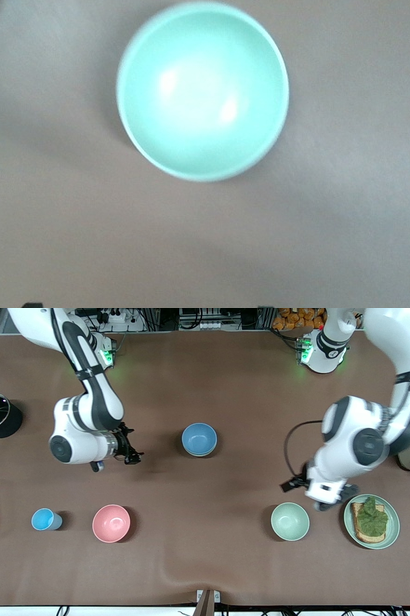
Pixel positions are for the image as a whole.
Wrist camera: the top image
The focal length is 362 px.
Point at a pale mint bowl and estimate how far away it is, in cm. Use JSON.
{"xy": [202, 88], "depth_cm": 33.1}
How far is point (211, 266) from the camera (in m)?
0.384
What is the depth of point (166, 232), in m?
0.373
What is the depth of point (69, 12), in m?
0.319
